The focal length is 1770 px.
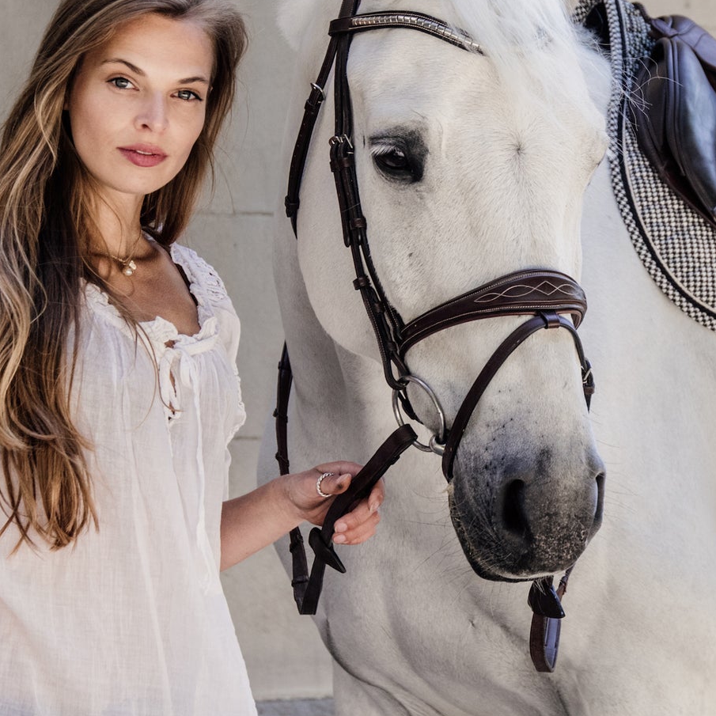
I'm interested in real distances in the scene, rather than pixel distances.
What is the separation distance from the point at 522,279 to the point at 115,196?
1.41 feet

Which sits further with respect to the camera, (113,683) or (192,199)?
(192,199)

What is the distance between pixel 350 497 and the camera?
2042mm

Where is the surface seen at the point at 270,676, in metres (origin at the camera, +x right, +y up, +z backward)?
(-0.17, -0.62, -3.46)

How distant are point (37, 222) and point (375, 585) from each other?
78 centimetres

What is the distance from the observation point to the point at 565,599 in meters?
2.16

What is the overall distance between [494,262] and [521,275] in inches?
1.4

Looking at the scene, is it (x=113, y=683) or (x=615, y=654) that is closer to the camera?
(x=113, y=683)

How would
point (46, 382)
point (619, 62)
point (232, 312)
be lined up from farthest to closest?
point (619, 62), point (232, 312), point (46, 382)

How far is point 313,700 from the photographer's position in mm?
3447

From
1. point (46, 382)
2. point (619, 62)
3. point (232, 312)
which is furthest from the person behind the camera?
point (619, 62)

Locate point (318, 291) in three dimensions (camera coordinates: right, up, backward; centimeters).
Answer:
(-4, 8, -204)

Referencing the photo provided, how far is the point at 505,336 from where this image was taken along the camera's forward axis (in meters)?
1.76

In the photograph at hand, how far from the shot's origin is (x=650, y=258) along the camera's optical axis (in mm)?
2309

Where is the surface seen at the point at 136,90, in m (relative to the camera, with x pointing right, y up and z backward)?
(-0.22, 0.27, -1.81)

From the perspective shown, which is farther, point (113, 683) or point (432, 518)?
point (432, 518)

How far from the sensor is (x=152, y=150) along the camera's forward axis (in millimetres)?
1807

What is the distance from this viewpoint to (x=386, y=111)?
1.86 metres

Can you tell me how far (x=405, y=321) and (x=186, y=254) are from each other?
0.31 meters

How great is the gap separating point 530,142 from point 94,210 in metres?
0.45

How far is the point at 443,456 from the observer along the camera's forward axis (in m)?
1.88

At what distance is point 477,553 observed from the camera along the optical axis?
70.1 inches

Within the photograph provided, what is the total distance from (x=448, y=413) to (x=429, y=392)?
30 mm
